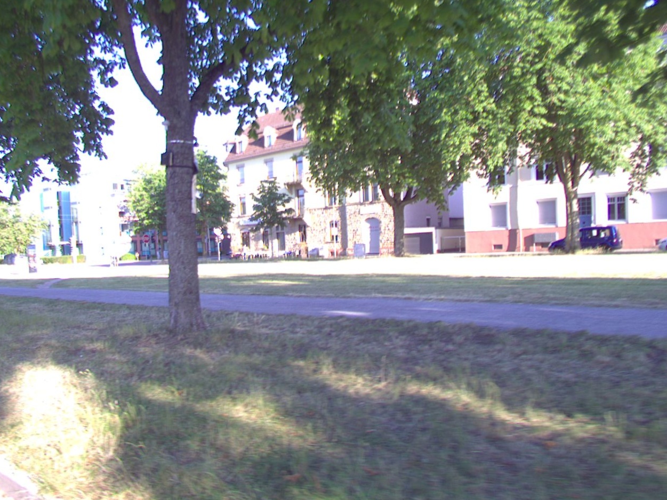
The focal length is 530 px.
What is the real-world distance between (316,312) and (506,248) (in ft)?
120

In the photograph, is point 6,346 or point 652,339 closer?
point 652,339

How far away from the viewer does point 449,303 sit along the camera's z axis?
967 cm

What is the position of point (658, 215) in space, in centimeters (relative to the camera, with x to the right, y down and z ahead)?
(2153, -218, 3719)

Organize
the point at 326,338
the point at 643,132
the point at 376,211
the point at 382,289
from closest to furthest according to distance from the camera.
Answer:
the point at 326,338
the point at 382,289
the point at 643,132
the point at 376,211

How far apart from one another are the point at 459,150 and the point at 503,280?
9.51 m

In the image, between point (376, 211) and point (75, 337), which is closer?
point (75, 337)

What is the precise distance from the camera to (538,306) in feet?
28.7

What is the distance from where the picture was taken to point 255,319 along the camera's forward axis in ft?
28.7

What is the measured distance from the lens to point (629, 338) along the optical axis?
595cm

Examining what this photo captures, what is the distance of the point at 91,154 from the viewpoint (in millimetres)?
9335

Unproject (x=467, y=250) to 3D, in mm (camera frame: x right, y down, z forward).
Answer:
(10993, 24, 44980)

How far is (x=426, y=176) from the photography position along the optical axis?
30.1 meters

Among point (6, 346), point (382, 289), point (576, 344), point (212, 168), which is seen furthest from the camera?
point (212, 168)

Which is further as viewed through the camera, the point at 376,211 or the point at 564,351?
the point at 376,211

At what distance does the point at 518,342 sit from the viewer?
609cm

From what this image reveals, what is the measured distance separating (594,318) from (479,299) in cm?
328

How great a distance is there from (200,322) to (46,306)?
7.97 m

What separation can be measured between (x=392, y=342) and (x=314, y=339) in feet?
3.31

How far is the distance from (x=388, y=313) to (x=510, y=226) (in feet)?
120

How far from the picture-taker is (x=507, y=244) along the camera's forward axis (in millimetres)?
43042

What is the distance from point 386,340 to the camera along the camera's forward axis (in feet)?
21.6

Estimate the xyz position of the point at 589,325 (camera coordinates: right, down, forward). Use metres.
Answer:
(3.15, 0.92, 6.81)
